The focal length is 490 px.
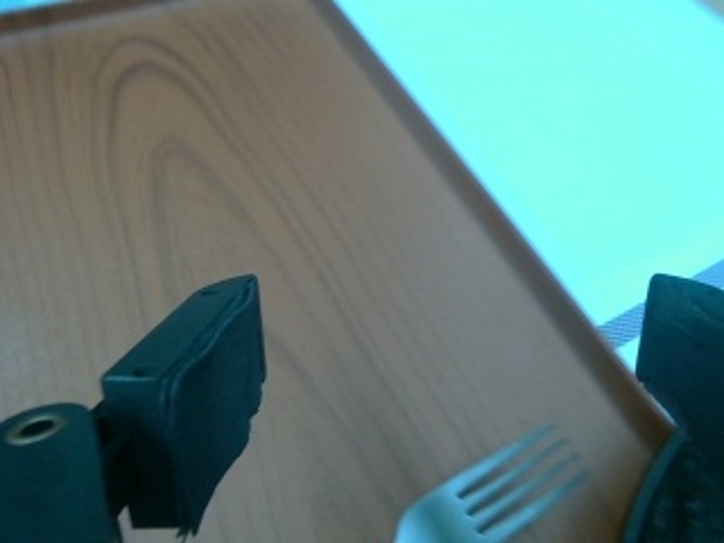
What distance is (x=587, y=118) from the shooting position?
0.860 ft

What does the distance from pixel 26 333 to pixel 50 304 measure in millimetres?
14

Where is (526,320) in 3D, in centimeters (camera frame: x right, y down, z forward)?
(6.7, 2.0, 19.4)

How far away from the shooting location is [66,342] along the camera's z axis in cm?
19.6

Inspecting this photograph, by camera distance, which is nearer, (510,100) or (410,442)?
(410,442)

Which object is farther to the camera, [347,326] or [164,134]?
[164,134]

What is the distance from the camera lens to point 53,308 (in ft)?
0.67

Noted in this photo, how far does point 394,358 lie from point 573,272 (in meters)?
0.09

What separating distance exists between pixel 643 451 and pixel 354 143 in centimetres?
18.5

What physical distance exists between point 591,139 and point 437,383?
6.46 inches

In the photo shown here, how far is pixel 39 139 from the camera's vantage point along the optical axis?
253 mm

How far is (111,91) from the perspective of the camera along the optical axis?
271mm

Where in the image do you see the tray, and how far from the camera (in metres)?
[211,170], 0.241 metres

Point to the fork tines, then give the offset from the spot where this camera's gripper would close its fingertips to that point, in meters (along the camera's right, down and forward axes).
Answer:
(505, 480), offset (0.030, 0.064, 0.051)

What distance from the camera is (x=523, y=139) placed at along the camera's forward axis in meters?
0.25

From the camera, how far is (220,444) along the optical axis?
7.8 centimetres

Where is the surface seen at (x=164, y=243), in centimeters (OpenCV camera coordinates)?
(-8.4, -1.2, 21.9)

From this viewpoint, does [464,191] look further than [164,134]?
No

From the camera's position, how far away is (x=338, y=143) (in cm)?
24.9
